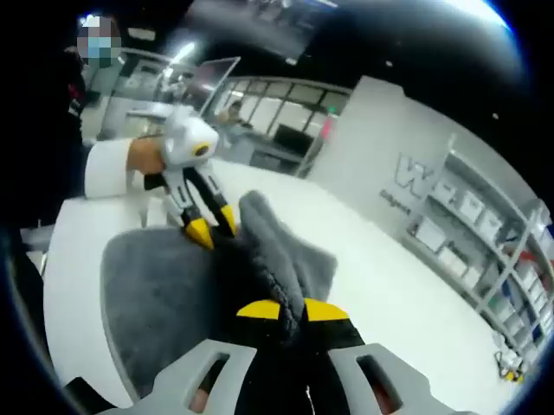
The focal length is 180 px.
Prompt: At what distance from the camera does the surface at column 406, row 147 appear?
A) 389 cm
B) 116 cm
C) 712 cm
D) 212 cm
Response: D

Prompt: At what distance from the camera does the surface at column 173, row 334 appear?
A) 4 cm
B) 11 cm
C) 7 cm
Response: B

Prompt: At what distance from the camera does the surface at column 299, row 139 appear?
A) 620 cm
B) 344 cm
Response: B

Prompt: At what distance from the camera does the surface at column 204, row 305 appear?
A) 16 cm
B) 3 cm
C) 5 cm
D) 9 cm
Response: A

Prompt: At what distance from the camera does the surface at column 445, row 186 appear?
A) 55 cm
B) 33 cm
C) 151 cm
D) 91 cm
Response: C

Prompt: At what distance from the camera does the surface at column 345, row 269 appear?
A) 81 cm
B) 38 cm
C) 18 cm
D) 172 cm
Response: B

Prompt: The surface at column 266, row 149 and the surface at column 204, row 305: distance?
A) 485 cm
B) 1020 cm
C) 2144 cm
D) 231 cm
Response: D

